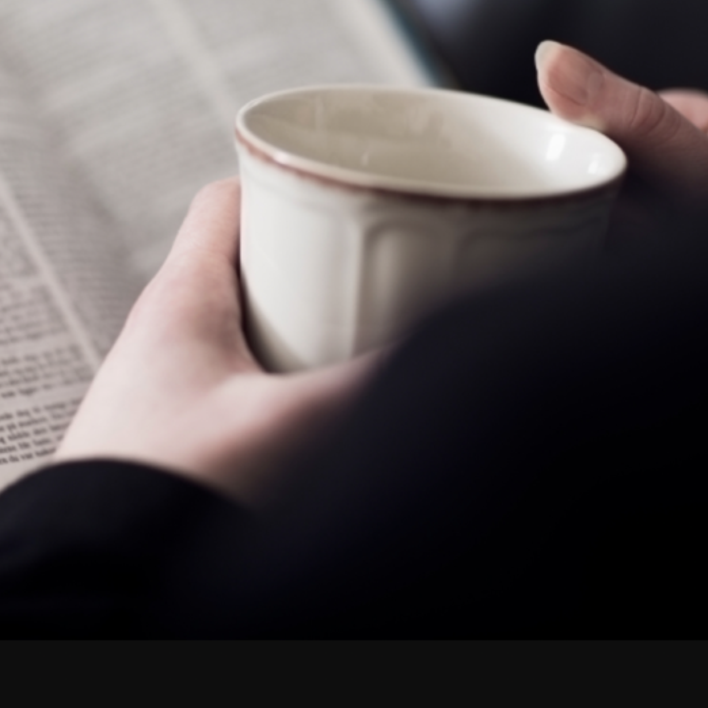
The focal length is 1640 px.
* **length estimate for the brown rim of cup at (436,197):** 8.3 centimetres
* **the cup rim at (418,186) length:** 8.3 centimetres
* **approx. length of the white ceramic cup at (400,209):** 8.9 centimetres
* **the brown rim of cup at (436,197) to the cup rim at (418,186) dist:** 0.5 centimetres
